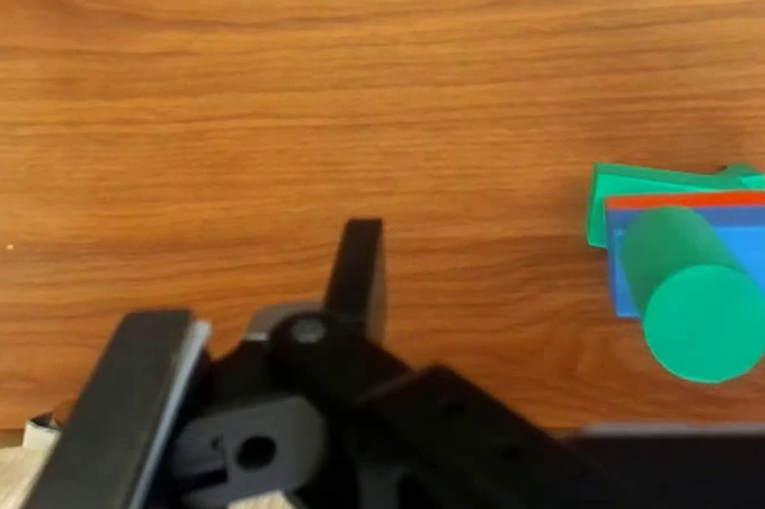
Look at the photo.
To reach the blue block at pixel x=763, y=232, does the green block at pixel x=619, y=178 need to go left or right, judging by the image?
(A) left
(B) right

(B) right

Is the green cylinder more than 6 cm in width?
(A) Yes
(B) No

(B) No

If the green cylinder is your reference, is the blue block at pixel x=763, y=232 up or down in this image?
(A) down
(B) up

(B) up

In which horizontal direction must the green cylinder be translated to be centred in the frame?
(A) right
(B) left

(B) left

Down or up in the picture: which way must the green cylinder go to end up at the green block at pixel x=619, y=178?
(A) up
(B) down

(A) up

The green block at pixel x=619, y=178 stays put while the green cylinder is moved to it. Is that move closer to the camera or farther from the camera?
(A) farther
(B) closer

(A) farther

